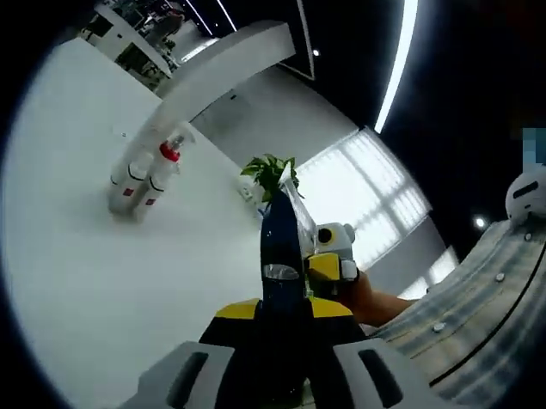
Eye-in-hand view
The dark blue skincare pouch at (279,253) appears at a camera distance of 0.101m.
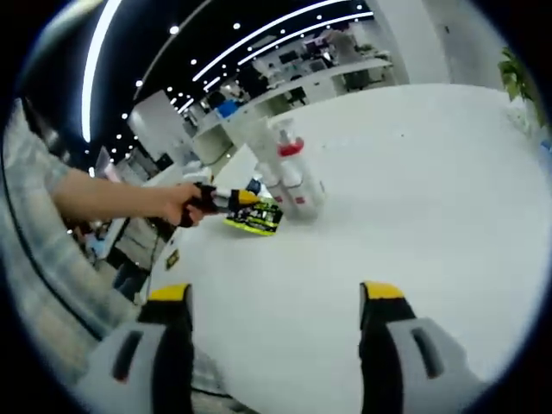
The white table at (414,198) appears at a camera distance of 0.234m.
